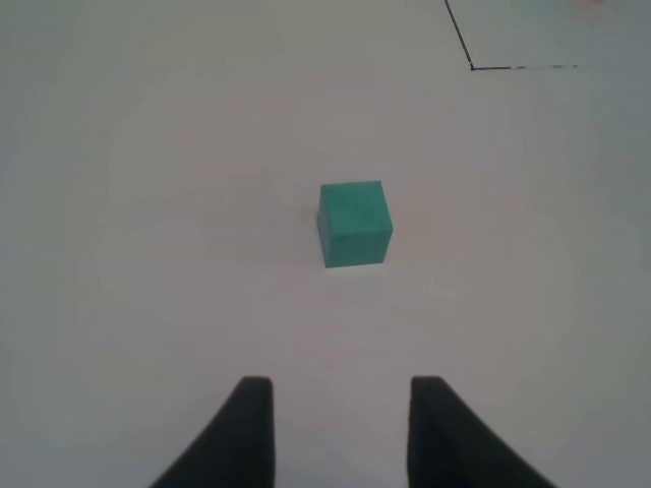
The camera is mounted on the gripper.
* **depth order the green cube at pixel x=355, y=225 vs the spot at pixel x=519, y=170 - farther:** the spot at pixel x=519, y=170
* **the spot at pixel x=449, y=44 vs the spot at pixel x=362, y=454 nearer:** the spot at pixel x=362, y=454
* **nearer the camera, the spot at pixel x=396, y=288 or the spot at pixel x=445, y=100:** the spot at pixel x=396, y=288
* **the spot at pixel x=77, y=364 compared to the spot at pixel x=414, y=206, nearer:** the spot at pixel x=77, y=364
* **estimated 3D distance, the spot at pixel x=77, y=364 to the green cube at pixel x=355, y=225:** 0.18 m
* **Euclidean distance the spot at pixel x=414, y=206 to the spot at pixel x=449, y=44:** 0.19 m
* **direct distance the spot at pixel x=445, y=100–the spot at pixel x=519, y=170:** 0.09 m
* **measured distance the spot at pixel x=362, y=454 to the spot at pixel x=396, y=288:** 0.11 m
